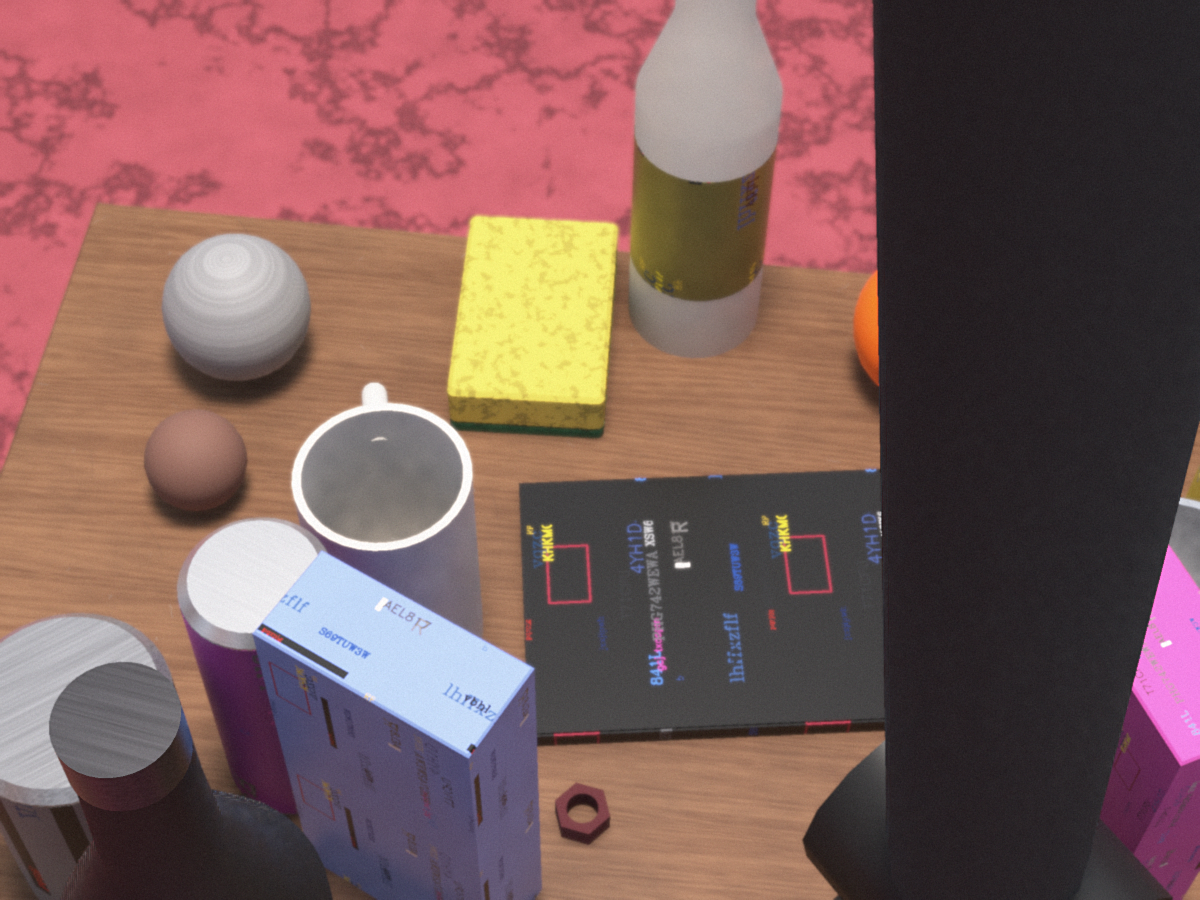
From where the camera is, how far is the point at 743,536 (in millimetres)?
836

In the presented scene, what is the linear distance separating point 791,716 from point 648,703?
0.057 meters

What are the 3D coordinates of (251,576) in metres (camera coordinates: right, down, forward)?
(-0.118, 0.043, 0.675)

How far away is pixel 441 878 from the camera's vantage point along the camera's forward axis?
0.690 meters

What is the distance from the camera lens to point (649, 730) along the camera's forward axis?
2.569 ft

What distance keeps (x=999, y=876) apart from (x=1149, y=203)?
289 millimetres

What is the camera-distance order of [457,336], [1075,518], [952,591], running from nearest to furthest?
1. [1075,518]
2. [952,591]
3. [457,336]

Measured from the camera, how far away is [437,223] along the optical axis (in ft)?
5.797

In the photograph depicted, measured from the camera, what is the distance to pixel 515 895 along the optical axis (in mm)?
721

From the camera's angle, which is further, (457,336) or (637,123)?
(457,336)

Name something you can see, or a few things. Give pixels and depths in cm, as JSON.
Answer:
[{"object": "book", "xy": [704, 606], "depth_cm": 81.5}]

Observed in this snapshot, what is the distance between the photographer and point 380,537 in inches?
32.07

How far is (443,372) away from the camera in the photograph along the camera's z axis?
897 mm

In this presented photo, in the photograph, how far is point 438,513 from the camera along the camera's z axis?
0.795m

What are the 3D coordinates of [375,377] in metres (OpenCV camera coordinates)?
(-0.101, -0.033, 0.895)

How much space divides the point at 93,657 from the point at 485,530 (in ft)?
0.688

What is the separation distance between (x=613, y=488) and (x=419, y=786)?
0.785 ft

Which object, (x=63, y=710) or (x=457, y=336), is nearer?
(x=63, y=710)
